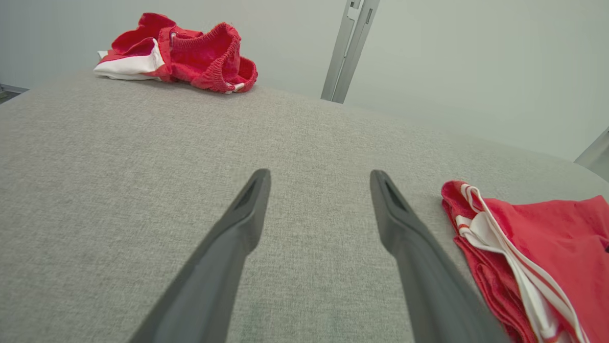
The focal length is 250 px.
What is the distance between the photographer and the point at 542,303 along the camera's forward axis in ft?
0.568

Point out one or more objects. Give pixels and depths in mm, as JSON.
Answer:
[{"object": "folded garment", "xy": [563, 253], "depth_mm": 213}]

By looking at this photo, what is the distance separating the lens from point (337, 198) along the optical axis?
23.4 cm

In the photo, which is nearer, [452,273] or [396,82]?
[452,273]

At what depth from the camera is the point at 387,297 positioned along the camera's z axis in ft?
0.581

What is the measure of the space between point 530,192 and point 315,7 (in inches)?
22.88

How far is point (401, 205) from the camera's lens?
86mm

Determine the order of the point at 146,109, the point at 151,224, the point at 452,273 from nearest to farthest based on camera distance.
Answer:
1. the point at 452,273
2. the point at 151,224
3. the point at 146,109

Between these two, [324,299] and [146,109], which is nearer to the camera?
[324,299]

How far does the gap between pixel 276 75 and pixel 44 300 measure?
0.661 metres

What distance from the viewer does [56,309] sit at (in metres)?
0.134

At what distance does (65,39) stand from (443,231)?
95.7 centimetres

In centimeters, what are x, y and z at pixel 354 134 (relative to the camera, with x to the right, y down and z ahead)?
(6.9, -5.1, 33.6)

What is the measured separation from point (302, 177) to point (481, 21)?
0.706m

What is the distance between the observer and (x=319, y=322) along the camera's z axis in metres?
0.157

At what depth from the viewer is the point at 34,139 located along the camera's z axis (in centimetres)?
21.8

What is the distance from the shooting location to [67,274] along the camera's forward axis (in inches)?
5.78

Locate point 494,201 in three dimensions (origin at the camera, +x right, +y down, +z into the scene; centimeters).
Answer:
(19.1, 3.0, 24.0)
